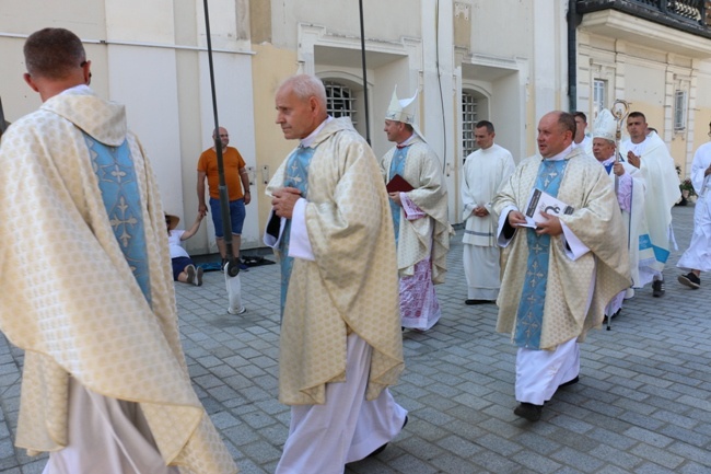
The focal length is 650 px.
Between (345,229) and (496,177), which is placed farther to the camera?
(496,177)

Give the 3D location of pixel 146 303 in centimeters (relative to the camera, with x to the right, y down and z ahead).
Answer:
(-63, 20, 194)

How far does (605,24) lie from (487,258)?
32.6 feet

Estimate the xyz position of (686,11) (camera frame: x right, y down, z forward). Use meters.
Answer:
(9.49, -6.46, 18.64)

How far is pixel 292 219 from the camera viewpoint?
9.36 ft

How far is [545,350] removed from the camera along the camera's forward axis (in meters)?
3.83

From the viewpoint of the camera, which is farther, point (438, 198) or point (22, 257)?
point (438, 198)

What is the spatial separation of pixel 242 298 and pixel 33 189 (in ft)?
17.6

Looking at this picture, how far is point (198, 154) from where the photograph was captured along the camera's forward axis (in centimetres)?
905

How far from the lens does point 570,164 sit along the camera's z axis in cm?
400

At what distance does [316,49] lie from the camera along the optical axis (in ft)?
33.9

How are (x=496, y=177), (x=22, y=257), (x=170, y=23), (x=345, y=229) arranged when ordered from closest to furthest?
1. (x=22, y=257)
2. (x=345, y=229)
3. (x=496, y=177)
4. (x=170, y=23)

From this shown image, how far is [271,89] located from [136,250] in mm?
7818

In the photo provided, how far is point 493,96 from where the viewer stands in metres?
14.3

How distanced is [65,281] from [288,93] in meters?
1.46

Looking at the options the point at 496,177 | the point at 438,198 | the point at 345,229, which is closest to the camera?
the point at 345,229

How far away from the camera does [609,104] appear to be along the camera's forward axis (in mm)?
16203

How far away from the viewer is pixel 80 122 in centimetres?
204

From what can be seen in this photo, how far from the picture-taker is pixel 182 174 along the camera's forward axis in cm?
887

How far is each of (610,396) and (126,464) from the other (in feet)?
10.4

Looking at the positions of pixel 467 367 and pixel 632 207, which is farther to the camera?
pixel 632 207

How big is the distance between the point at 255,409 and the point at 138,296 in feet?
7.34

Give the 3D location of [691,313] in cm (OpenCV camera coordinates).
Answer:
(329, 75, 635)
